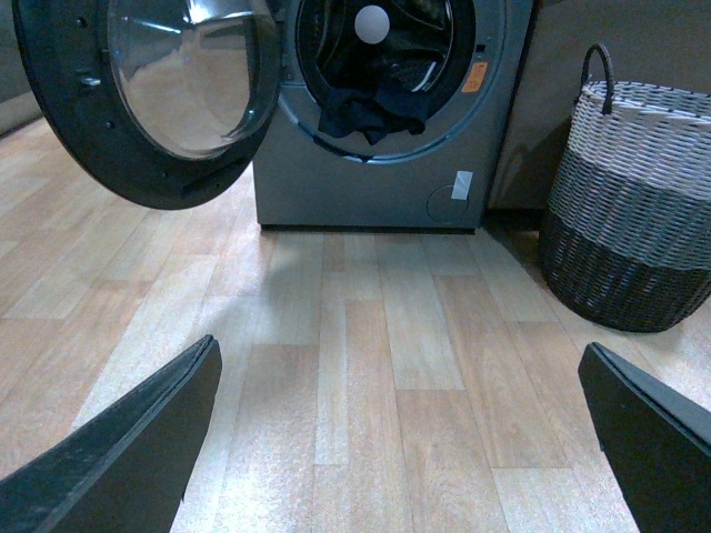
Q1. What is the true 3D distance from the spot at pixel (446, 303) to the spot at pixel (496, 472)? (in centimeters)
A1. 40.7 cm

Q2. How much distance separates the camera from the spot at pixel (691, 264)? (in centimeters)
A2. 82.6 cm

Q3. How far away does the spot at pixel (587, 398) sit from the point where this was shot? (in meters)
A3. 0.100 m

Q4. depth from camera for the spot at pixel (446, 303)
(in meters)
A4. 0.993 m

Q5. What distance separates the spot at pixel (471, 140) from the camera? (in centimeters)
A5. 106.2 cm

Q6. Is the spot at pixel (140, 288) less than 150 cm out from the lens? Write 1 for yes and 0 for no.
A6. 1

